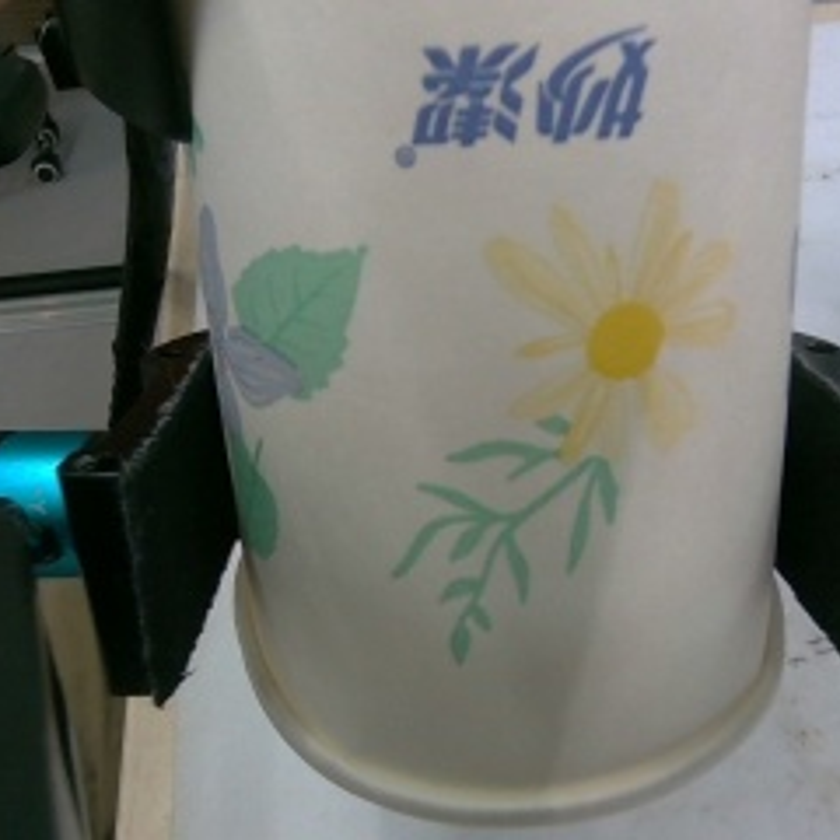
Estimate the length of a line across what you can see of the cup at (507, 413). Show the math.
Actual span: about 6.2 cm
Edge pixels: (222, 413), (785, 413)
Span in pixels = 785 - 222 = 563 px
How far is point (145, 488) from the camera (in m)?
0.079
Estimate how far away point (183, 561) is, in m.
0.087
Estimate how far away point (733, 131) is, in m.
0.065
